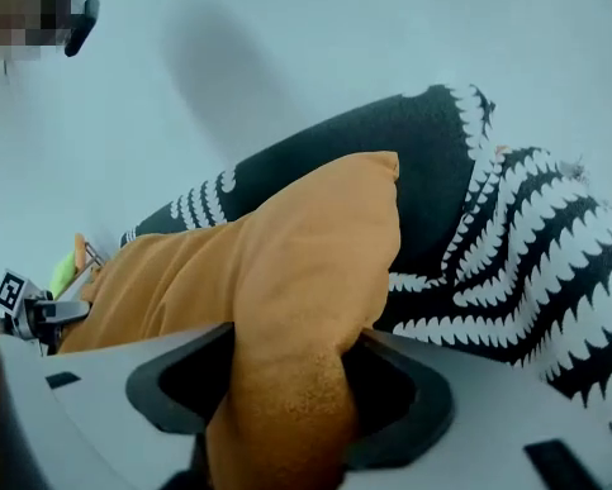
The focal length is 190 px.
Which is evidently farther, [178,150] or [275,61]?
[178,150]

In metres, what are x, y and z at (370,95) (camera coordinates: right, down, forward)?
(0.115, -0.252, 0.269)

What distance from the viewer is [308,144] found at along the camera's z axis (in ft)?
1.040

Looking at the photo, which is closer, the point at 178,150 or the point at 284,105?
the point at 284,105

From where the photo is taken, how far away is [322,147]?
308mm

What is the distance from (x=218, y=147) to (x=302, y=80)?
244mm

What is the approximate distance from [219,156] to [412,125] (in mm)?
407

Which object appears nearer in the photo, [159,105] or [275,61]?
[275,61]

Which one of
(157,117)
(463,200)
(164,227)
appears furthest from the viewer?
(164,227)

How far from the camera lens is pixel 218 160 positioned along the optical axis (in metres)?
0.416

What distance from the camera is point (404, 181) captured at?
0.266m

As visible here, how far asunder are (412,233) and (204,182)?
19.28 inches

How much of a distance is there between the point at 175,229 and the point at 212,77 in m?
0.447

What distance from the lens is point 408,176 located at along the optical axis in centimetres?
26.2

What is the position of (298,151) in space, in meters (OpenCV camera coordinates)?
(-0.012, -0.169, 0.323)

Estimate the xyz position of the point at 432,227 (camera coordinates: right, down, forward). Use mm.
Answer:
(193, -25, 266)

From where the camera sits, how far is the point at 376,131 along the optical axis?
264 mm

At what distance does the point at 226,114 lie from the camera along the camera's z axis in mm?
339

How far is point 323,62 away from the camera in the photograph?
0.813 feet

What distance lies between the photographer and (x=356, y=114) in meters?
0.276

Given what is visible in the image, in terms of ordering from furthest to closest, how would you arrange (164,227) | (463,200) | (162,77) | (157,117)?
(164,227) > (157,117) > (162,77) > (463,200)

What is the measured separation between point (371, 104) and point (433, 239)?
23.8 centimetres
